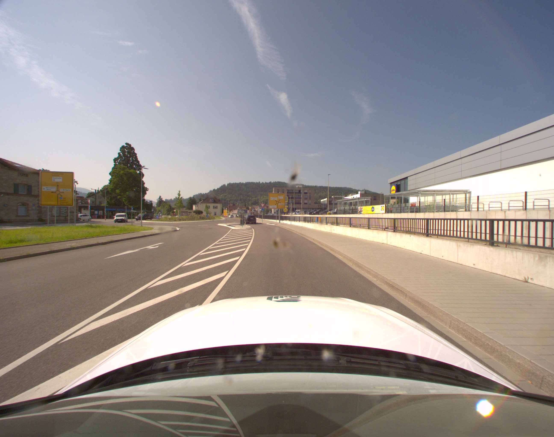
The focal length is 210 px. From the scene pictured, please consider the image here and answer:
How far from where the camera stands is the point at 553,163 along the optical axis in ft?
48.4

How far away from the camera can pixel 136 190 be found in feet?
232

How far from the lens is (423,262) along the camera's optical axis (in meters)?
6.33

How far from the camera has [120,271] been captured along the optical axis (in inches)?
236

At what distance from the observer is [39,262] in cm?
745

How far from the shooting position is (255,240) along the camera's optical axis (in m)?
13.8

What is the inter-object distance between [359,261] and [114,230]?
2173 centimetres

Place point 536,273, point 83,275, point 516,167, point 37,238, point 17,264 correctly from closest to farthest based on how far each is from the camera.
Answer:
point 536,273 < point 83,275 < point 17,264 < point 37,238 < point 516,167

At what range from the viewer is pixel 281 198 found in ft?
127

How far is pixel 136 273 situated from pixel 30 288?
1.95 meters

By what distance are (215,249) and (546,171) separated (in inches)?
930

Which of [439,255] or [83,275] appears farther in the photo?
[439,255]

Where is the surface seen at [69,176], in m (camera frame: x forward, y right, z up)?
(21.91, -22.39, 4.21)

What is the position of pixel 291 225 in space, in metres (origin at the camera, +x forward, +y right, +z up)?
(28.71, 1.51, -1.15)

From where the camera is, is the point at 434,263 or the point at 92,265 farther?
the point at 92,265

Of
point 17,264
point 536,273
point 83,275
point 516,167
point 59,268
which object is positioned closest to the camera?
point 536,273

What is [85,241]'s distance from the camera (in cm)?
1263

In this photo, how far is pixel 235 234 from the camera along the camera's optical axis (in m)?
18.9

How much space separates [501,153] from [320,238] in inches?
741

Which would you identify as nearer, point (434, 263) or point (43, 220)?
point (434, 263)

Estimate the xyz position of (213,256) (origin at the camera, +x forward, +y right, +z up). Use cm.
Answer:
(816, -264, -152)

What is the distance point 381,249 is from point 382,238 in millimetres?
2655

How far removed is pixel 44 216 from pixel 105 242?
40581mm
